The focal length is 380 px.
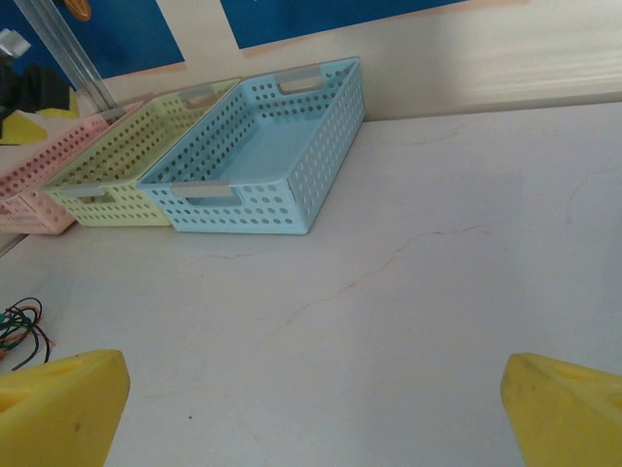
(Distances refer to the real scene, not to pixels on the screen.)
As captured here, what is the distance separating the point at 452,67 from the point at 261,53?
0.29m

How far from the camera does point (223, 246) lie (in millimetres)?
447

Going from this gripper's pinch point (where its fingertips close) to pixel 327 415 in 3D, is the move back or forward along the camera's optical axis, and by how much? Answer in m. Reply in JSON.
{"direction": "forward", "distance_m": 0.170}

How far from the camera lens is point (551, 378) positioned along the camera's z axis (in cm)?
7.7

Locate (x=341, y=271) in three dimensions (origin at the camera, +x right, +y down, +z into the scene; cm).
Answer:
(3.1, 3.6, 36.0)

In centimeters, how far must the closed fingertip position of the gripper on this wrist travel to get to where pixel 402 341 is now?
21.2

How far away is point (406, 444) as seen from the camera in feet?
0.77

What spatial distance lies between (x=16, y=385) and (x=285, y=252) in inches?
13.16

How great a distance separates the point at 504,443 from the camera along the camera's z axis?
22.0cm

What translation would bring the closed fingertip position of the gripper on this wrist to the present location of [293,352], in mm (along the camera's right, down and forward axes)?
(-14, 63, 217)

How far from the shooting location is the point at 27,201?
0.55m

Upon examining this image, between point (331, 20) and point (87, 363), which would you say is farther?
point (331, 20)

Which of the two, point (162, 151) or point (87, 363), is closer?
point (87, 363)

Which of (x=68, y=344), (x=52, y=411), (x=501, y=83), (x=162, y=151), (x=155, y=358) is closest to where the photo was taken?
(x=52, y=411)

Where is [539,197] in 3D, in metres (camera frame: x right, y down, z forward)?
(0.215, -0.034, 0.352)

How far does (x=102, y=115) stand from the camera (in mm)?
802

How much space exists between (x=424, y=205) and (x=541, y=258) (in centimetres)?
12.2

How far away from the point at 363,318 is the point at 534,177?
225 mm

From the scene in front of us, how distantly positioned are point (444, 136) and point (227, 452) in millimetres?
414

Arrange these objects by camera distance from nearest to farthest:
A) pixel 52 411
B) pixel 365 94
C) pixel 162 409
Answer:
pixel 52 411
pixel 162 409
pixel 365 94

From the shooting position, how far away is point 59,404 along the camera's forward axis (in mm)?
72

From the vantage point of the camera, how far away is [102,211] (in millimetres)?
533

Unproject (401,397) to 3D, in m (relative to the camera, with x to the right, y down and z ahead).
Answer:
(0.063, 0.111, 0.257)

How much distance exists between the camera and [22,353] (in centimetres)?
41.3

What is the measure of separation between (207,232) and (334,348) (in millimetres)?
243

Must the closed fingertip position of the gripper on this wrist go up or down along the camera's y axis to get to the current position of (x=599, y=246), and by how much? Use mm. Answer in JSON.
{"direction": "up", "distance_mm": 23}

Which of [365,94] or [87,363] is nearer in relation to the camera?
[87,363]
